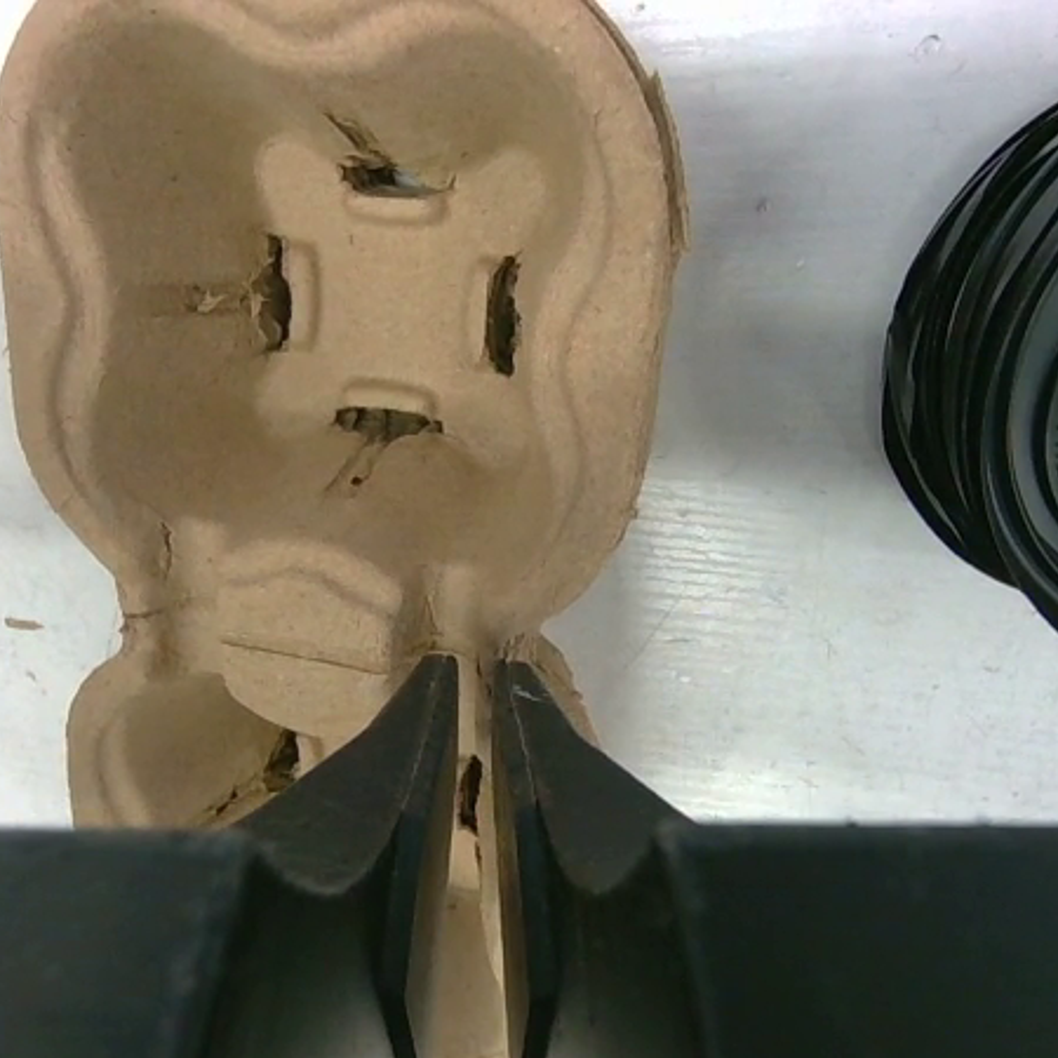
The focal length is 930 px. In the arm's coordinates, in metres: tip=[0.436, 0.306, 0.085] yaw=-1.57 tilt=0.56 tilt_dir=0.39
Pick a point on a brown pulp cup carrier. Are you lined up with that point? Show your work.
Brown pulp cup carrier: pixel (339, 252)
Spot straight below the gripper: (474, 670)
Error right in the picture ~ -0.036 m
Error up in the picture ~ 0.063 m
Picture right, in the arm's axes = (cos(yaw), sin(yaw)) = (cos(-1.57), sin(-1.57)) = (0.001, -1.000)
Picture up, in the arm's axes = (-sin(yaw), cos(yaw)) = (1.000, 0.001)
Move = error right * picture right + error up * picture up = -0.036 * (0.001, -1.000) + 0.063 * (1.000, 0.001) = (0.063, 0.036) m
New position = tip + move = (0.436, 0.306) + (0.063, 0.036) = (0.499, 0.342) m
Distance to move = sqrt(0.063**2 + 0.036**2) = 0.073 m
Lined up (within 0.02 m)? 0.073 >= 0.02, so no
